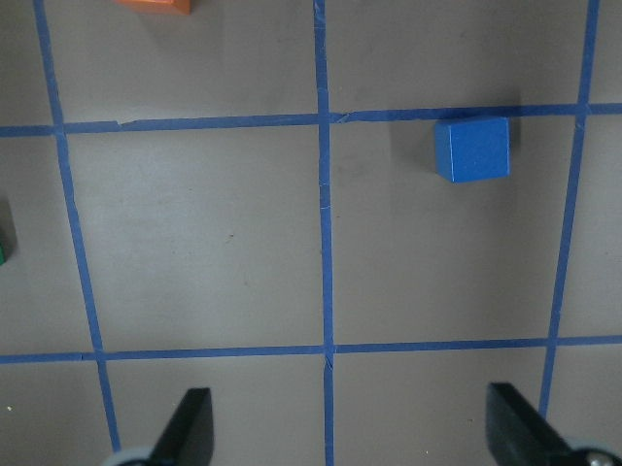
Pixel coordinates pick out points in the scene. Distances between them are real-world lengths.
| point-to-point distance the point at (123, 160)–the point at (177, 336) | 18.9 centimeters |
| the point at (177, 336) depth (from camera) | 47.7 centimeters |
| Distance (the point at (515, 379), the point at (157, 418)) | 40.0 centimeters |
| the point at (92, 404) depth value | 50.1 centimeters |
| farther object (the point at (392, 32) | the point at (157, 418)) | the point at (157, 418) |
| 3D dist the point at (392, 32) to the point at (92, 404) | 49.8 centimeters |
